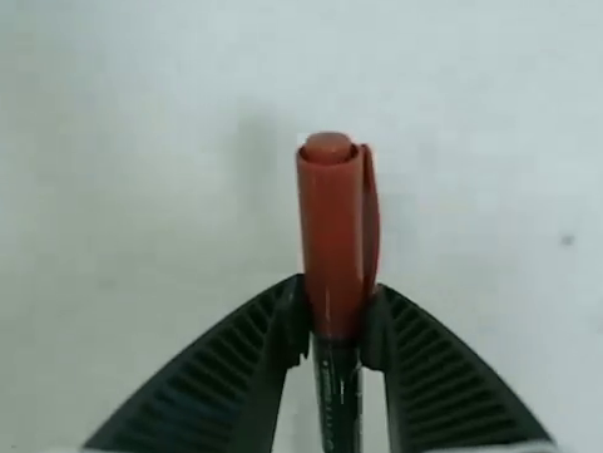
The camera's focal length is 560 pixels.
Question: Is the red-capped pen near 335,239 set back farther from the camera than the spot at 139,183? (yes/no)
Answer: no

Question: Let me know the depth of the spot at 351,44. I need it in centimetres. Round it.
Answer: 14 centimetres

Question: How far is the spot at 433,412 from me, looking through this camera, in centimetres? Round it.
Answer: 9 centimetres

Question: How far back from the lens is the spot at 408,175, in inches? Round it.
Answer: 6 inches

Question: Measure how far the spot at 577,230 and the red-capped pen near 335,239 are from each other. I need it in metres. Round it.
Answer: 0.08 metres

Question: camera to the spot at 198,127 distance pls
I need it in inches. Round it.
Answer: 6 inches

